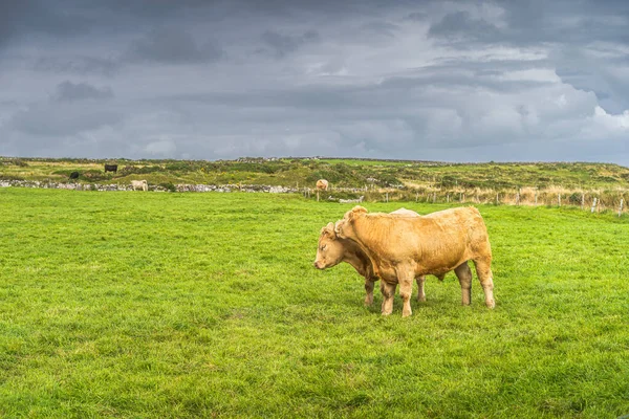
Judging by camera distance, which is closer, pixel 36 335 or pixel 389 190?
pixel 36 335

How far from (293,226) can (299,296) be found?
46.9 feet

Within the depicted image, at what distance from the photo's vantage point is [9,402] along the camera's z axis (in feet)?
24.9

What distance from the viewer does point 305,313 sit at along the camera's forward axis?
12.1 meters

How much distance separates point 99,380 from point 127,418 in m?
1.36

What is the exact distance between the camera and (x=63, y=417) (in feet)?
23.7

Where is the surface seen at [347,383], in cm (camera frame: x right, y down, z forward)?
(49, 259, 793)

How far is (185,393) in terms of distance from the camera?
25.6 feet

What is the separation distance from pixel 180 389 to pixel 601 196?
4028cm

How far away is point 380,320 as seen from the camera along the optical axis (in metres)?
11.4

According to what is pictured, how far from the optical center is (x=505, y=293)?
45.0 ft

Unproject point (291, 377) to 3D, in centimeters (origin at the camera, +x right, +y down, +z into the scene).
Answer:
(-35, 260, 828)

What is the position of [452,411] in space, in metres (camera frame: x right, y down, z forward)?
(1.82, 2.66, 7.05)

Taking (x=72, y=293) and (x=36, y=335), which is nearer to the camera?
(x=36, y=335)

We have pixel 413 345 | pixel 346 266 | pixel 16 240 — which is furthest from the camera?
pixel 16 240

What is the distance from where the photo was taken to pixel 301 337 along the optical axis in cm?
1031

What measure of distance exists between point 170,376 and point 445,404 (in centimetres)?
421

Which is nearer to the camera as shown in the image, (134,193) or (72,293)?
(72,293)

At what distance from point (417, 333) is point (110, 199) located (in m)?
38.5

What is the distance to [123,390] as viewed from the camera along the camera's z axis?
8000mm

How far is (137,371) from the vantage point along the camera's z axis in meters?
8.73

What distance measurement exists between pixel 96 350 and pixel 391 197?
43840 mm

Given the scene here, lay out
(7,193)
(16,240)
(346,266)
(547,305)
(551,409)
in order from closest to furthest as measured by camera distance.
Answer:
(551,409), (547,305), (346,266), (16,240), (7,193)
